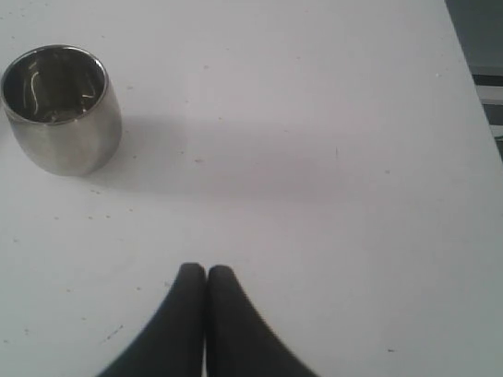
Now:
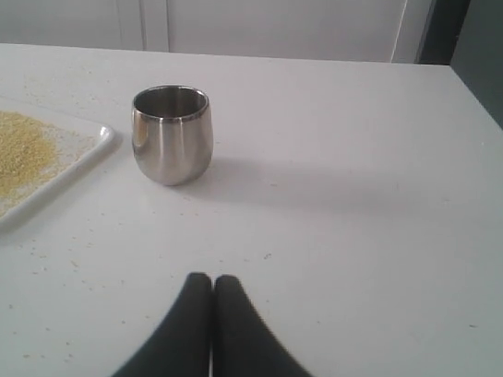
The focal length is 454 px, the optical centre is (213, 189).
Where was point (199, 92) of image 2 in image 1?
[95, 61]
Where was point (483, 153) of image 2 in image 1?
[433, 93]
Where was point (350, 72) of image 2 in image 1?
out of view
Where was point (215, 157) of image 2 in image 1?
[127, 115]
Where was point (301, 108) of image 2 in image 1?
[231, 19]
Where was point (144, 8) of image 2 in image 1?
out of view
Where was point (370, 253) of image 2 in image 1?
[302, 260]
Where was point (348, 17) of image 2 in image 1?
out of view
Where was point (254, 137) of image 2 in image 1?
[174, 78]
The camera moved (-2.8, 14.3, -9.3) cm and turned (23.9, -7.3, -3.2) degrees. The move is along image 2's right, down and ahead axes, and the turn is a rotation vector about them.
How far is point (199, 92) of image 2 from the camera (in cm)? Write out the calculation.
Match in image 1: (95, 61)
Lens distortion: small
Without the rotation = (95, 61) rotated by (-23.9, 7.3, 3.2) degrees = (160, 250)
Parallax in y = 250 - 92 = 158 px
Pixels from centre = 250 - 189 = 61 px
Depth = (focal length * move down - pixels from centre * move ahead) / parallax = (454 * 14.3 - 61 * (-9.3)) / 158 = (6492.2 - (-567.3)) / 158 = 7059.5 / 158 = 44.7 cm
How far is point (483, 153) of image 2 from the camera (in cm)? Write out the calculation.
Match in image 1: (433, 93)
Lens distortion: small
Without the rotation = (433, 93) rotated by (-23.9, 7.3, 3.2) degrees = (512, 301)
Parallax in y = 301 - 153 = 148 px
Pixels from centre = 301 - 189 = 112 px
Depth = (focal length * move down - pixels from centre * move ahead) / parallax = (454 * 14.3 - 112 * (-9.3)) / 148 = (6492.2 - (-1041.6)) / 148 = 7533.8 / 148 = 50.9 cm
